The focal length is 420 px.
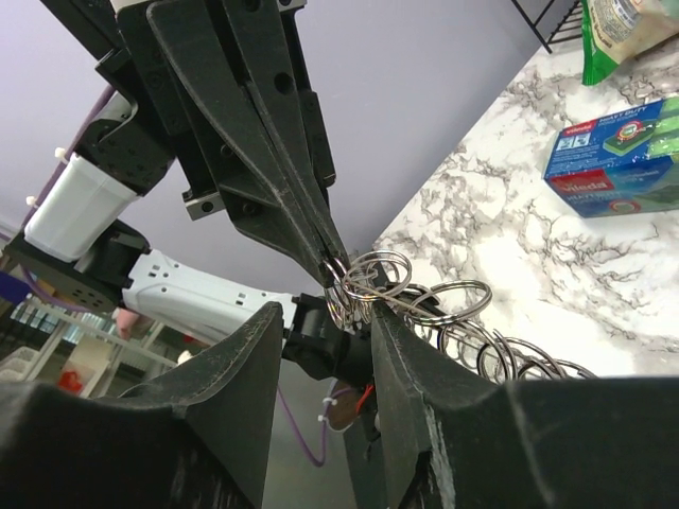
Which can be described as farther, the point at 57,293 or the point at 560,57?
the point at 560,57

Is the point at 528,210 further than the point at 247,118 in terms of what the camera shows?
Yes

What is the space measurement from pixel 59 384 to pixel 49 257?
2.34 metres

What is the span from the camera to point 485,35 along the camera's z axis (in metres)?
0.67

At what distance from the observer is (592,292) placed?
0.38 meters

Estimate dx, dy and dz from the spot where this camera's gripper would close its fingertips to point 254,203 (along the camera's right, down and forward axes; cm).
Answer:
(-3.7, -4.6, 5.4)

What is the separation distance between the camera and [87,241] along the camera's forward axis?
40.9 cm

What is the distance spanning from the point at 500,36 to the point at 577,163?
412 mm

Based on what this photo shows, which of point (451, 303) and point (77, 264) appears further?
point (451, 303)

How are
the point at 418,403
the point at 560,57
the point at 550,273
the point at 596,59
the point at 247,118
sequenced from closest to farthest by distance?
the point at 418,403 → the point at 247,118 → the point at 550,273 → the point at 596,59 → the point at 560,57

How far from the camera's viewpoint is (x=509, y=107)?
0.64 metres

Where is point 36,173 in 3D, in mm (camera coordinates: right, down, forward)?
(-460, -125, 619)

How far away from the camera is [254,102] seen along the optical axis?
16.3cm

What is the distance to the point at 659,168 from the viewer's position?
0.32m

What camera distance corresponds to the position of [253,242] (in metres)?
0.77

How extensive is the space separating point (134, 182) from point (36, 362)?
245.1 centimetres

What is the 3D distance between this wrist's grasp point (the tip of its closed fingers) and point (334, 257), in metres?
0.02

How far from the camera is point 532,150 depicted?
54.8 cm

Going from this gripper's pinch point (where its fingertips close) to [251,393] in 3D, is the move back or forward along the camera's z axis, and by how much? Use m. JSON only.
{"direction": "back", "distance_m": 0.052}

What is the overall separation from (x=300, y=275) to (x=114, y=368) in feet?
6.80

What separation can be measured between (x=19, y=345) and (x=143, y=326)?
2.203 feet

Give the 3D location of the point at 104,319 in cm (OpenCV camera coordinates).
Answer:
(-139.0, 36.8, 241.5)

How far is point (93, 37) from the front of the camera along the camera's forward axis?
23.8 cm

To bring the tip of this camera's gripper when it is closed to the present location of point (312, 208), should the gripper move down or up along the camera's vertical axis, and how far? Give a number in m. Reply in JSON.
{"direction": "up", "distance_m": 0.038}

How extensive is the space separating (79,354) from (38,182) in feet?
7.10

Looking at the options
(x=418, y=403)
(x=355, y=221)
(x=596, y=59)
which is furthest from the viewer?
(x=355, y=221)

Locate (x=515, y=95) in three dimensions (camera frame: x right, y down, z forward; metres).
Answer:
(0.271, -0.252, 0.648)
